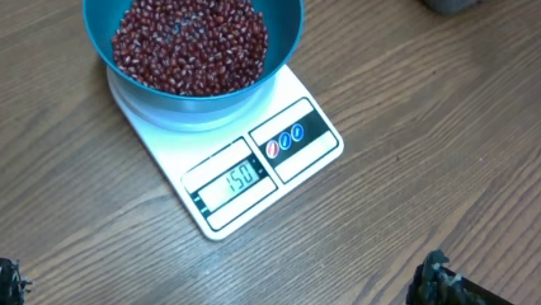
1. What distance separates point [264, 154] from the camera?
Approx. 14.3 inches
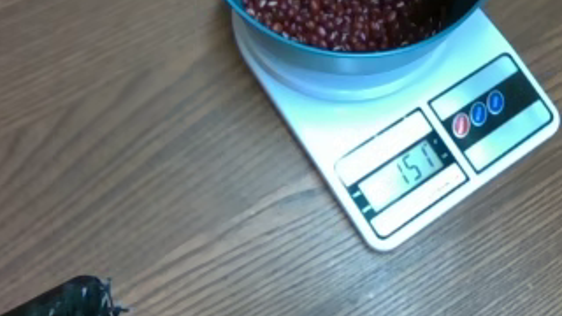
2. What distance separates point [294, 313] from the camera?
Approx. 13.5 inches
